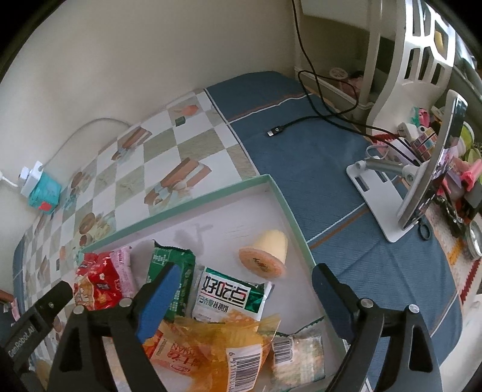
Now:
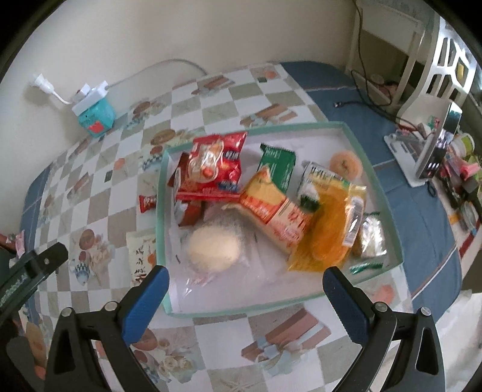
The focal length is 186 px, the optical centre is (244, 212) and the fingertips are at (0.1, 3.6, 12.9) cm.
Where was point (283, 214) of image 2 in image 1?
[161, 353]
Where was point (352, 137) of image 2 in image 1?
[281, 196]
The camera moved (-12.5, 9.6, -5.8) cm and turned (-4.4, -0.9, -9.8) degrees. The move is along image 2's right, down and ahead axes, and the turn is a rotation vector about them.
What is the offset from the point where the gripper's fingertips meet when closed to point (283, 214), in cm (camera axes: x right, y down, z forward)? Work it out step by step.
Match in image 1: (161, 353)
Lens distortion: too large to triangulate
Depth by eye ~ 17.9 cm
Right of the camera = (x - centre x) * depth / focal length = (283 - 244) * 17.9 / 186 = 3.8 cm
Down from the camera = (y - centre y) * depth / focal length = (214 - 212) * 17.9 / 186 = 0.2 cm
Offset = (right, down, depth) - fingertips = (3.8, 0.2, 17.9) - (0.1, 3.6, 12.9) = (3.7, -3.4, 5.0) cm
Would the fingertips close on that exact spot? no
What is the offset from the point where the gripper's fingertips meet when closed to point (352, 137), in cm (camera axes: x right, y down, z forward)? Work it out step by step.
Match in image 1: (281, 196)
Lens distortion: too large to triangulate
Depth by eye ~ 23.4 cm
Right of the camera ~ 16.7 cm
Down from the camera ~ -11.7 cm
Offset = (right, down, depth) - fingertips = (16.7, -11.7, 23.4) - (0.1, 3.6, 12.9) = (16.6, -15.3, 10.5) cm
Would the fingertips close on that exact spot? no
